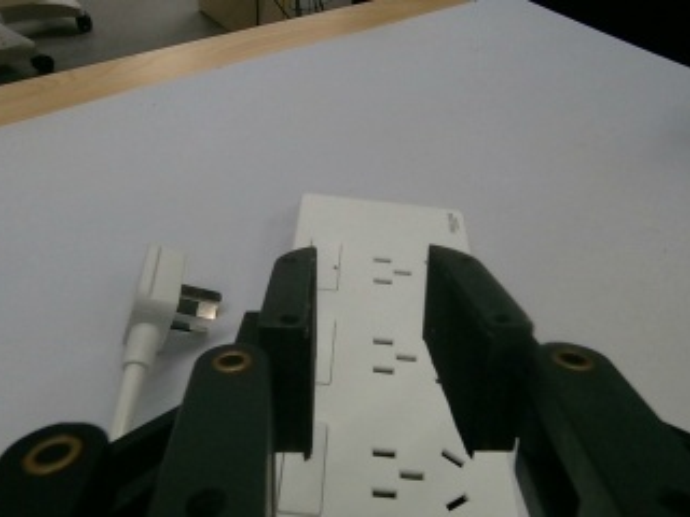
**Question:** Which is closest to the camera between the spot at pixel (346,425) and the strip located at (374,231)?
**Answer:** spot at pixel (346,425)

